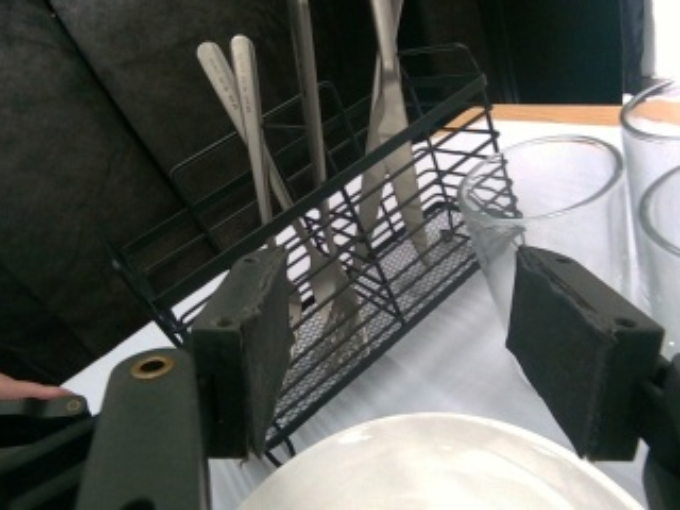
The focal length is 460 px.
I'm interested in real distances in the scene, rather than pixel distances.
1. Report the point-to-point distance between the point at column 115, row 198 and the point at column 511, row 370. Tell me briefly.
100.4 cm or so.
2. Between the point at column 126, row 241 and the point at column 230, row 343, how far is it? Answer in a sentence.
It's about 110.2 cm.
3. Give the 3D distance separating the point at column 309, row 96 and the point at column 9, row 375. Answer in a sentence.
I'd say 106.8 cm.
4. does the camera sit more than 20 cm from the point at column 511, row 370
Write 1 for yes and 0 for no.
1
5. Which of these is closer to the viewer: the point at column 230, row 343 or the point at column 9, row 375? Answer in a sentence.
The point at column 230, row 343 is closer to the camera.
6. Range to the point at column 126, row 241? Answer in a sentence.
I'd estimate 107.0 cm.
